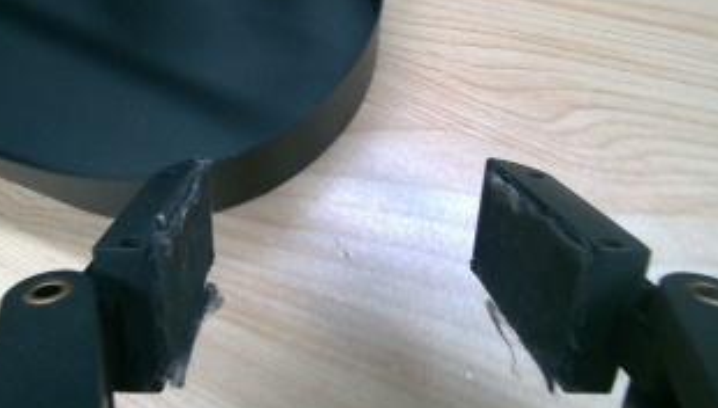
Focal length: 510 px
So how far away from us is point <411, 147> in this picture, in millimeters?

170 mm

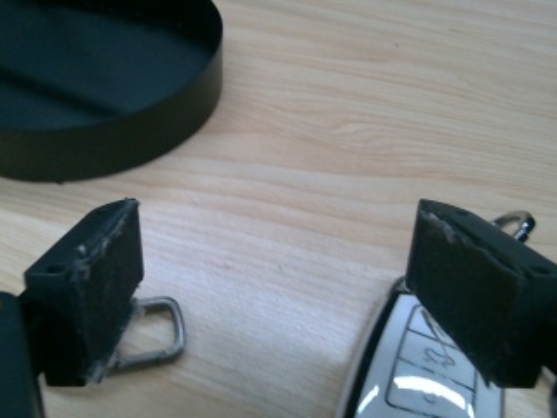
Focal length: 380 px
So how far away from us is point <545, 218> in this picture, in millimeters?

178 mm

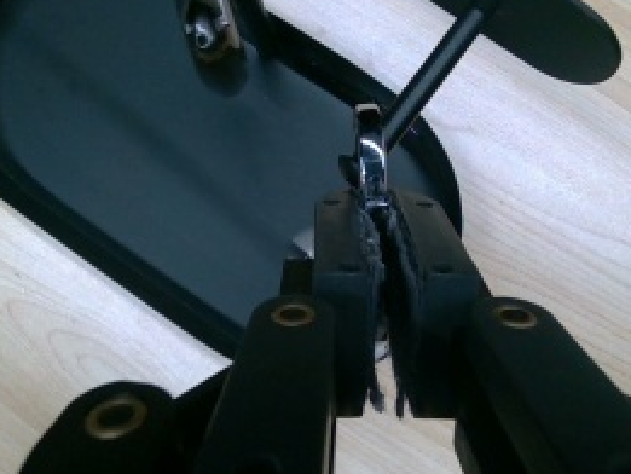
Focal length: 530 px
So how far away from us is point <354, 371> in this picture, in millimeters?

82 mm

